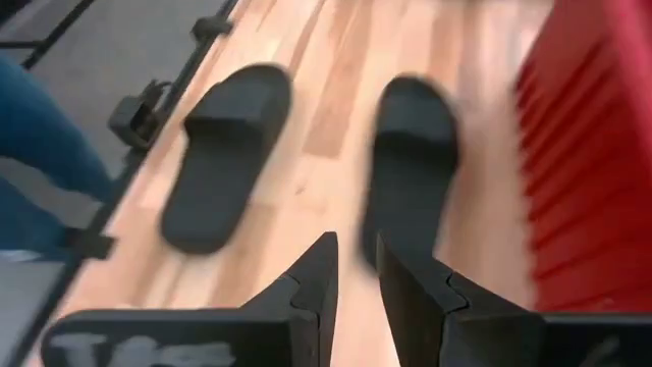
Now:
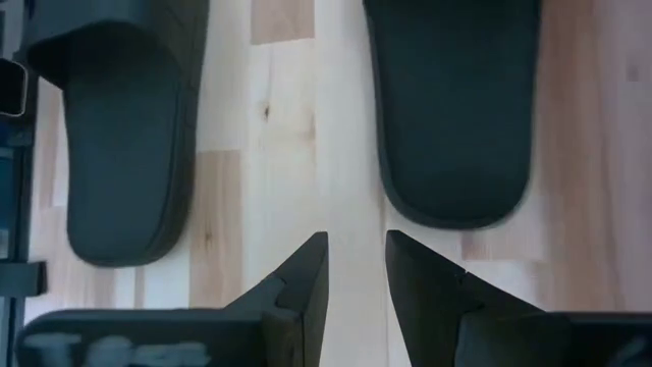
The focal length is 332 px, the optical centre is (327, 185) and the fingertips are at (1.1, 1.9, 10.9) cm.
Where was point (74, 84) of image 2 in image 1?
[197, 142]
